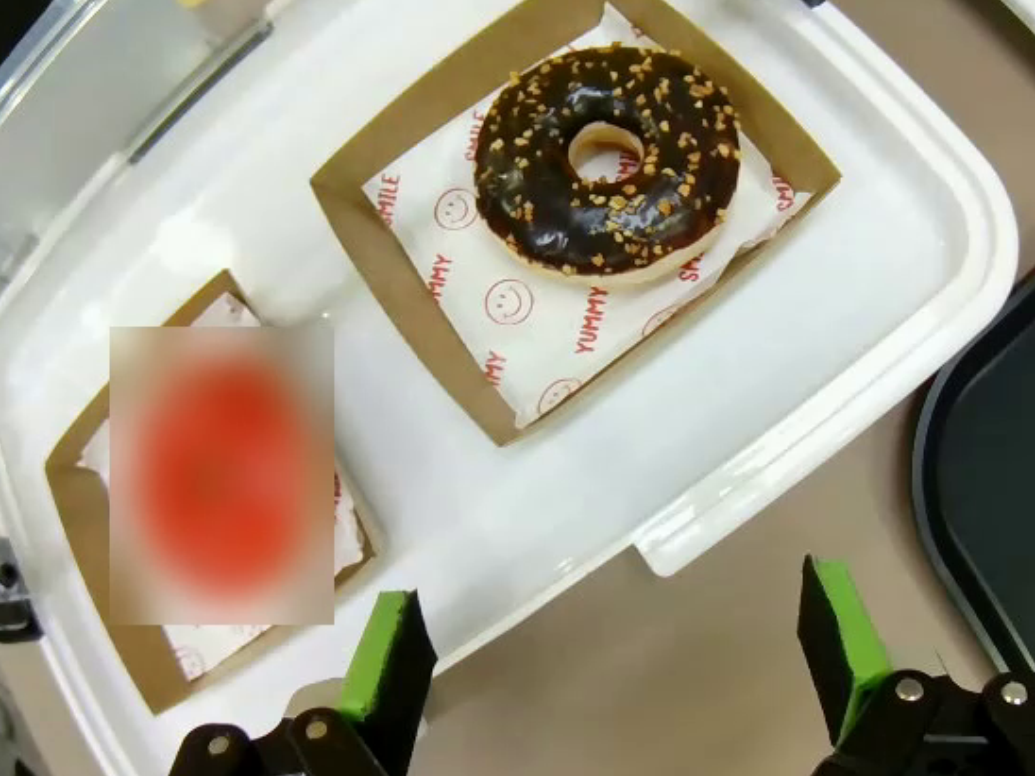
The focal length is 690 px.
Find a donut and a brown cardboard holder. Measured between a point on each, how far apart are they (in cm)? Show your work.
Donut: at (643, 101), depth ≈ 21.9 cm
Brown cardboard holder: at (563, 10), depth ≈ 24.3 cm
Offset in the image plane ≈ 5.8 cm
Depth offset = 24.3 - 21.9 = 2.4 cm
Total distance = √(offset in the image plane² + depth offset²) = √(5.8² + 2.4²) = 6.3 cm
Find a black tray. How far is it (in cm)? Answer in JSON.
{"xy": [1034, 478], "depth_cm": 20.8}
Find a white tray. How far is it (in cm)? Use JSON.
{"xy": [896, 270], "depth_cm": 22.3}
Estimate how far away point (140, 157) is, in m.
0.29
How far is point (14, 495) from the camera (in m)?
0.28
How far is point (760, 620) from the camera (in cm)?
22.3
